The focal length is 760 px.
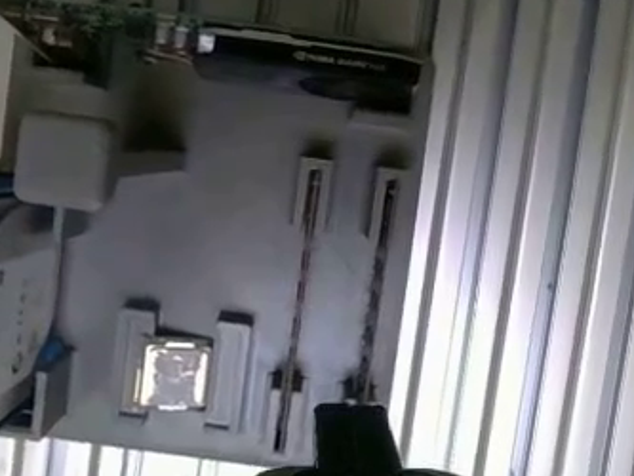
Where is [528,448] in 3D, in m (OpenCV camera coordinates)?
(0.108, 0.107, 0.392)

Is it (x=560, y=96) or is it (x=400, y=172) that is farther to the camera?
(x=560, y=96)

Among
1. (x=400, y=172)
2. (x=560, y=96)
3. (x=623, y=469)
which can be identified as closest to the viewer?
(x=400, y=172)

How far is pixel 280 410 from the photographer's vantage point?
1.198ft

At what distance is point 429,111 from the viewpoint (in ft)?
1.199

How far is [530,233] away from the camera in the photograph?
377 millimetres

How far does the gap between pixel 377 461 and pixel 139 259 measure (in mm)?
255

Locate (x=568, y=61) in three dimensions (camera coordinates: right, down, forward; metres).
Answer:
(0.123, -0.087, 0.367)

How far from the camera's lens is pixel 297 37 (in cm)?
29.0

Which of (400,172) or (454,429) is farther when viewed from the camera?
(454,429)

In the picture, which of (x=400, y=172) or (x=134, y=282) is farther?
(x=134, y=282)

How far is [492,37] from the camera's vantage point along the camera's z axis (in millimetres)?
365

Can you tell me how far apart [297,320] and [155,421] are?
88mm

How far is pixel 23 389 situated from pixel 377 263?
0.175m

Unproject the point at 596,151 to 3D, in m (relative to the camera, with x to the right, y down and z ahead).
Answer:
(0.138, -0.043, 0.373)

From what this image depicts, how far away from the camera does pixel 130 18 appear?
0.288 m

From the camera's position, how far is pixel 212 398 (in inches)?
14.66

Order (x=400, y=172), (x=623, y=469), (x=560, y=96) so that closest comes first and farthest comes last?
(x=400, y=172)
(x=560, y=96)
(x=623, y=469)

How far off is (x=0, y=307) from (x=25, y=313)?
26 mm

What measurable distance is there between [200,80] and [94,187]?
0.461ft

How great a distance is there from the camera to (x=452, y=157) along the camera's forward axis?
372 mm

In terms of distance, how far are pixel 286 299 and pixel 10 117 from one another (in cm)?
16.4

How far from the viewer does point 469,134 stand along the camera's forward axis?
0.371m
